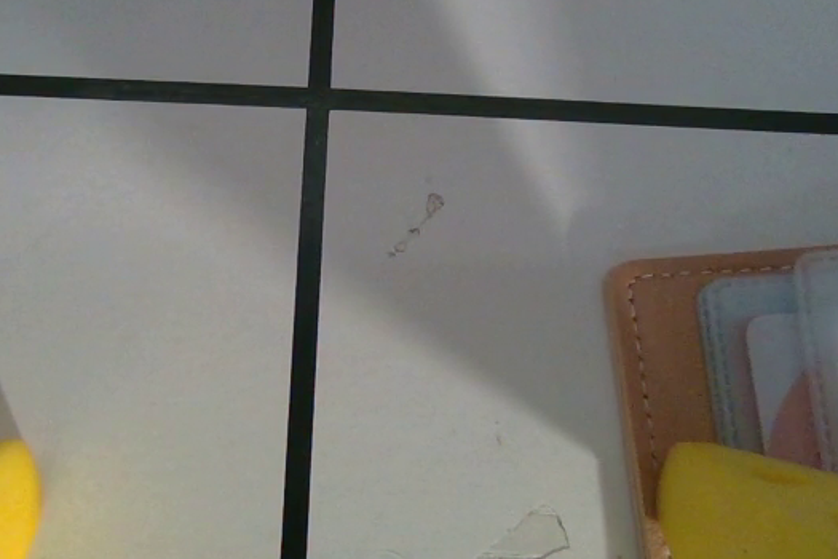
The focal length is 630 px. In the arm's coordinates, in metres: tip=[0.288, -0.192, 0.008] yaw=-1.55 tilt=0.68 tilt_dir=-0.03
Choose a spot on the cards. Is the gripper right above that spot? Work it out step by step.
Cards: pixel (773, 369)
Where the gripper would land: (346, 472)
Error right in the image: about 0.063 m
Error up in the image: about 0.015 m
Image right, in the arm's axes = (cos(yaw), sin(yaw)) = (cos(-1.55), sin(-1.55)) = (0.021, -1.000)
Image up, in the arm's axes = (-sin(yaw), cos(yaw)) = (1.000, 0.021)
Move = error right * image right + error up * image up = 0.063 * (0.021, -1.000) + 0.015 * (1.000, 0.021) = (0.016, -0.063) m
New position = tip + move = (0.288, -0.192) + (0.016, -0.063) = (0.304, -0.255) m
Length of the move = sqrt(0.016^2 + (-0.063)^2) = 0.065 m
Lined up (within 0.02 m)? 0.065 >= 0.02, so no
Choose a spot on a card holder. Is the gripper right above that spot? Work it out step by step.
Card holder: pixel (629, 387)
Where the gripper would land: (346, 472)
Error right in the image: about 0.043 m
Error up in the image: about 0.012 m
Image right, in the arm's axes = (cos(yaw), sin(yaw)) = (cos(-1.55), sin(-1.55)) = (0.021, -1.000)
Image up, in the arm's axes = (-sin(yaw), cos(yaw)) = (1.000, 0.021)
Move = error right * image right + error up * image up = 0.043 * (0.021, -1.000) + 0.012 * (1.000, 0.021) = (0.013, -0.043) m
New position = tip + move = (0.288, -0.192) + (0.013, -0.043) = (0.301, -0.235) m
Length of the move = sqrt(0.013^2 + (-0.043)^2) = 0.045 m
Lined up (within 0.02 m)? 0.045 >= 0.02, so no
